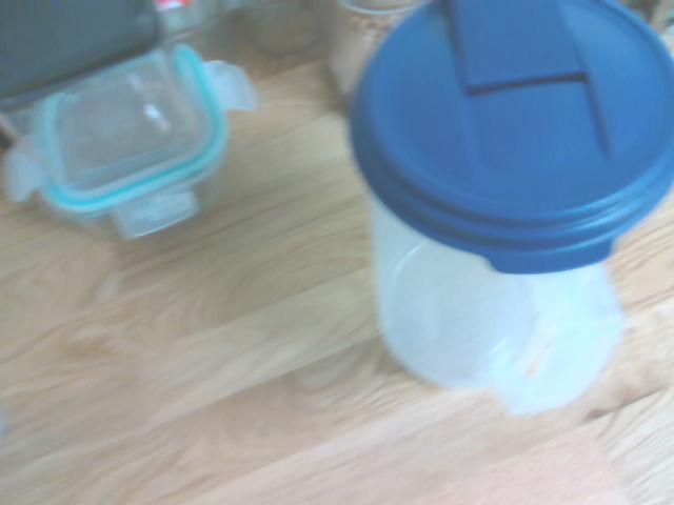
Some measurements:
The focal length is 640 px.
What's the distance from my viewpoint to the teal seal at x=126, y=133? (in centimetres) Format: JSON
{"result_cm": 43.3}
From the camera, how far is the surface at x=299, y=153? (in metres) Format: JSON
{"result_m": 0.501}
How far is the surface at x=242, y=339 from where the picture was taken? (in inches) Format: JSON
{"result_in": 16.8}
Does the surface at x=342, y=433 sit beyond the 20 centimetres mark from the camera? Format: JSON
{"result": true}
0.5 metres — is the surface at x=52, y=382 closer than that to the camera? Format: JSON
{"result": true}
